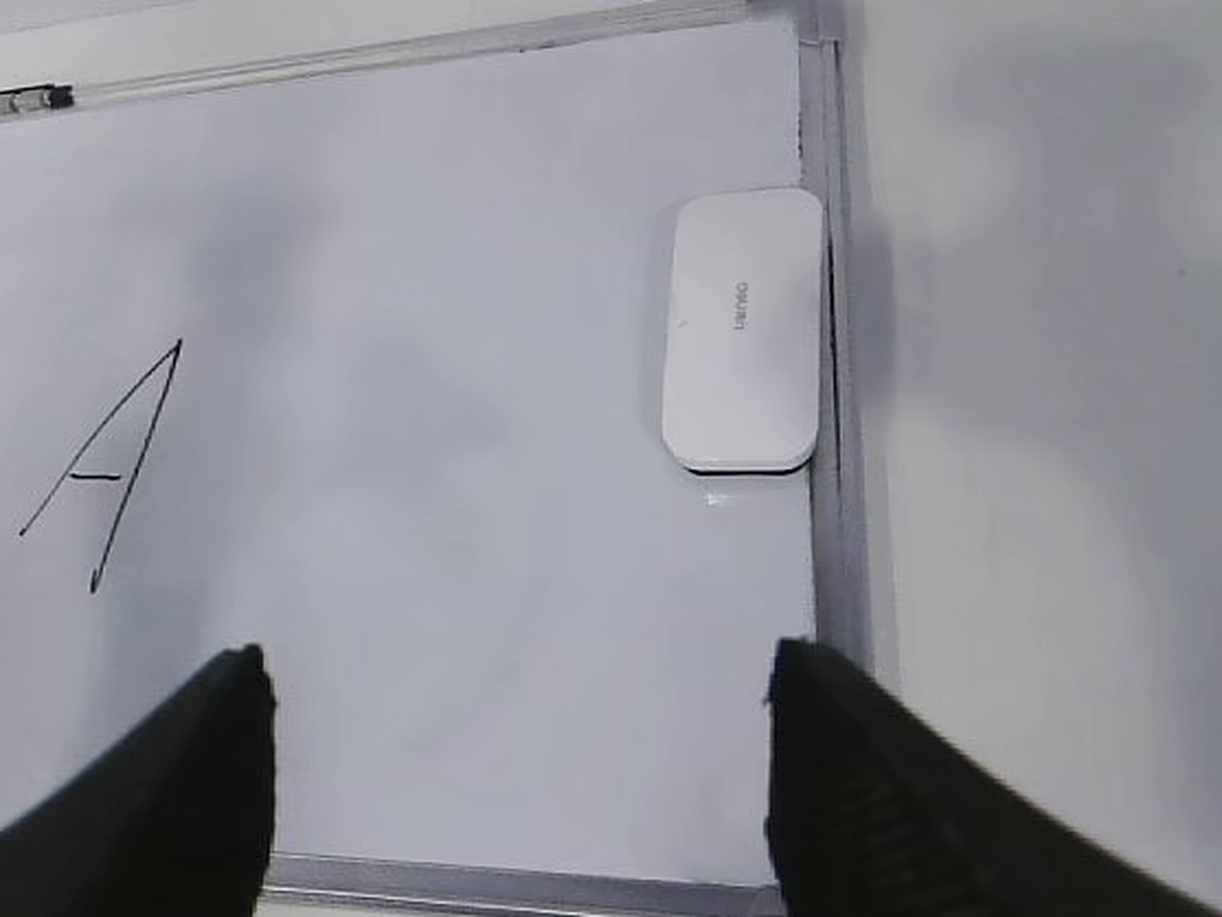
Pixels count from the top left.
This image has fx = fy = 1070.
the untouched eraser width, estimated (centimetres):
6
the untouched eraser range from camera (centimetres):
44
